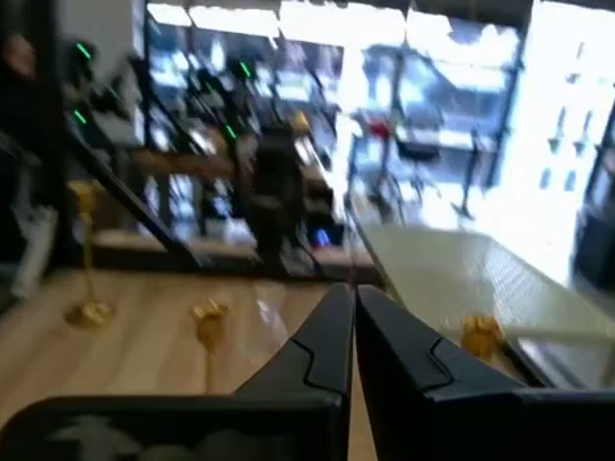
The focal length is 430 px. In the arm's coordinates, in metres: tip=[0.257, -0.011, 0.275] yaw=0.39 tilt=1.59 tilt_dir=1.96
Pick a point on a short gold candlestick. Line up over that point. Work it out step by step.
Short gold candlestick: pixel (210, 314)
Spot straight below the gripper: below the image
Gap right in the image ≈ -0.095 m
Gap up in the image ≈ 0.230 m
Image right, in the arm's axes = (cos(yaw), sin(yaw)) = (cos(0.39), sin(0.39)) = (0.925, 0.380)
Image up, in the arm's axes = (-sin(yaw), cos(yaw)) = (-0.380, 0.925)
Move = gap right * image right + gap up * image up = -0.095 * (0.925, 0.380) + 0.230 * (-0.380, 0.925) = (-0.175, 0.177) m
New position = tip + move = (0.257, -0.011) + (-0.175, 0.177) = (0.082, 0.166) m
Length of the move = sqrt((-0.175)^2 + 0.177^2) = 0.249 m
Lined up to begin with (within 0.02 m)? 0.249 >= 0.02, so no
